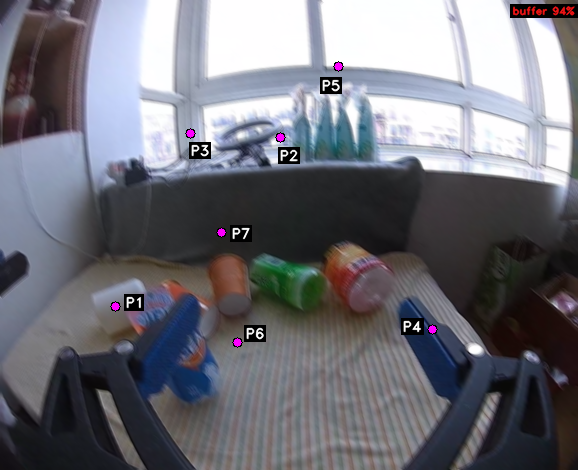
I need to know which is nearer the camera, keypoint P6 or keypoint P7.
keypoint P6
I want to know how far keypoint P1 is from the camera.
11.6 inches
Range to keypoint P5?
40.7 inches
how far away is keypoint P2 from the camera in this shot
45.0 inches
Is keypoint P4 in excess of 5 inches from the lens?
nope
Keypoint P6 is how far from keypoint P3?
47.8 inches
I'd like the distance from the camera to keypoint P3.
46.2 inches
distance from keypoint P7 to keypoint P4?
20.0 inches
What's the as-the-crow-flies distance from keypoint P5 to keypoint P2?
20.5 inches
